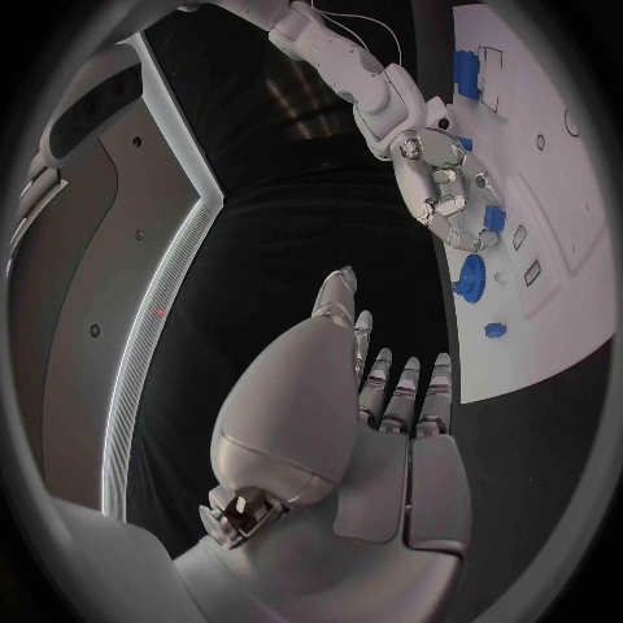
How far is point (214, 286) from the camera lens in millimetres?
1039

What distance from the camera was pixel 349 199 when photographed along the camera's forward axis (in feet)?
3.268

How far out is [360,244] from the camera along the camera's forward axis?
831 mm

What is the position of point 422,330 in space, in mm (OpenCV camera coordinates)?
(396, 52, 583)

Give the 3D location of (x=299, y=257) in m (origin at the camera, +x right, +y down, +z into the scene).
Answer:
(-0.079, -0.230, 0.913)

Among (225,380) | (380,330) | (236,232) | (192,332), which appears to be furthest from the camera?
(236,232)

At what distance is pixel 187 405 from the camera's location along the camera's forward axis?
77.2 cm

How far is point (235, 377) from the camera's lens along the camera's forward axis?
2.470 feet

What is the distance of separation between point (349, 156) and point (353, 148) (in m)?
0.056

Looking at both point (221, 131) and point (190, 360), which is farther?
point (221, 131)

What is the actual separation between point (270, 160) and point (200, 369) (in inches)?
52.96

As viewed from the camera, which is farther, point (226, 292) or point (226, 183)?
point (226, 183)

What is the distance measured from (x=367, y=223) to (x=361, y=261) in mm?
217

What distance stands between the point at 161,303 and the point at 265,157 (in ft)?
4.070

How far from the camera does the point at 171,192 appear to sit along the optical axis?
1.062 meters

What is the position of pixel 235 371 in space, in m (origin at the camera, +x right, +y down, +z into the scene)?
(-0.365, 0.220, 0.764)

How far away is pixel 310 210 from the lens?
104.9 cm

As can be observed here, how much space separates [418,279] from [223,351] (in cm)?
94.4

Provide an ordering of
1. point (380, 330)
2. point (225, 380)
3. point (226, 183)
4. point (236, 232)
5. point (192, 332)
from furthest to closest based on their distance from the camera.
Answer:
point (226, 183)
point (236, 232)
point (192, 332)
point (225, 380)
point (380, 330)

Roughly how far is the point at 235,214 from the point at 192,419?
1.255 metres

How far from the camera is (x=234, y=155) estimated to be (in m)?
1.256

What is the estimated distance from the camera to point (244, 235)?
1156 millimetres

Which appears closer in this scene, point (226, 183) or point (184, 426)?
point (184, 426)
